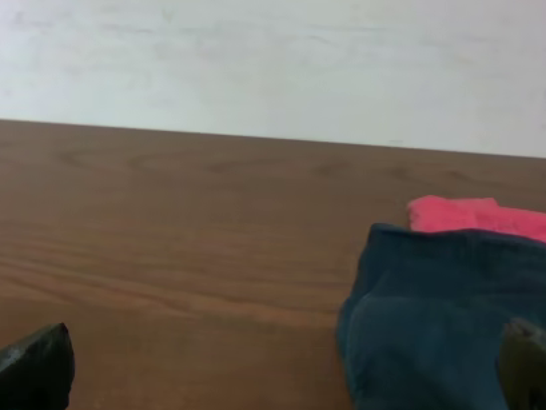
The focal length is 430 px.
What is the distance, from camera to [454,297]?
31.4 cm

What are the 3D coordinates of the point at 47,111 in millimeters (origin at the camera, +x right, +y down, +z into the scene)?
(-332, -138, 639)

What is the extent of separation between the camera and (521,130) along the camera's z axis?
0.566m

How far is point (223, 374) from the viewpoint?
285 millimetres

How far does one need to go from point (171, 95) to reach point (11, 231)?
28.0 centimetres

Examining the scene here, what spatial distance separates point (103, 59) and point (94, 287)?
1.193 ft

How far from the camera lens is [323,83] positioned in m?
0.565

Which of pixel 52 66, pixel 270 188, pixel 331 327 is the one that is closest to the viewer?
pixel 331 327

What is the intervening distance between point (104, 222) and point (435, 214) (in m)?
0.324

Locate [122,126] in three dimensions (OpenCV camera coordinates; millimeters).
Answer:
(-221, -116, 636)

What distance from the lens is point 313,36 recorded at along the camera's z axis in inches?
21.14

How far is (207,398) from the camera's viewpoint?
270mm

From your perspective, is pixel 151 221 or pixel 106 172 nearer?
pixel 151 221

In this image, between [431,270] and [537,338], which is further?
[431,270]

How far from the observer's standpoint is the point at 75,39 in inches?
22.73

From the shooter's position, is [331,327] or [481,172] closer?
[331,327]

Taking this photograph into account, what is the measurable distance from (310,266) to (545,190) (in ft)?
1.085

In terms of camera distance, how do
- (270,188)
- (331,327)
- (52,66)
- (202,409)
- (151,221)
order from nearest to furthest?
(202,409)
(331,327)
(151,221)
(270,188)
(52,66)

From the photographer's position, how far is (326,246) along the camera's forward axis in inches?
16.00

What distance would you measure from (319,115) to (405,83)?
11.8 cm

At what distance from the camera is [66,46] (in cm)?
58.4

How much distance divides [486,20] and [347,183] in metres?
0.256

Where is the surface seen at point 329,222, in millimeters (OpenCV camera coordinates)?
(57, 17, 440)
